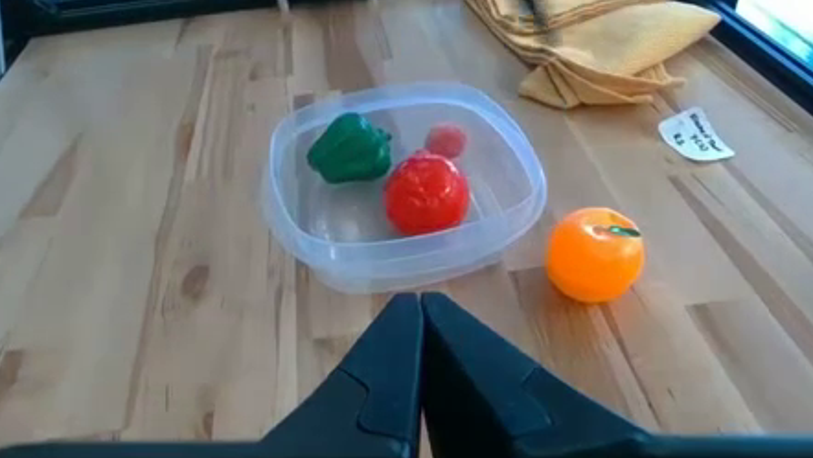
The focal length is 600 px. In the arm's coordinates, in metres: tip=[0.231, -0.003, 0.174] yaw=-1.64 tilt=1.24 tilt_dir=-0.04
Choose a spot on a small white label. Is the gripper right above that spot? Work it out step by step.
Small white label: at (692, 135)
Spot straight below the gripper: below the image
Error right in the image ≈ 0.231 m
Error up in the image ≈ 0.319 m
Image right, in the arm's axes = (cos(yaw), sin(yaw)) = (cos(-1.64), sin(-1.64)) = (-0.069, -0.998)
Image up, in the arm's axes = (-sin(yaw), cos(yaw)) = (0.998, -0.069)
Move = error right · image right + error up · image up = 0.231 · (-0.069, -0.998) + 0.319 · (0.998, -0.069) = (0.302, -0.253) m
New position = tip + move = (0.231, -0.003) + (0.302, -0.253) = (0.533, -0.256) m
Distance to move = √(0.302² + (-0.253)²) = 0.394 m
Lined up (within 0.02 m)? 0.394 ≥ 0.02, so no
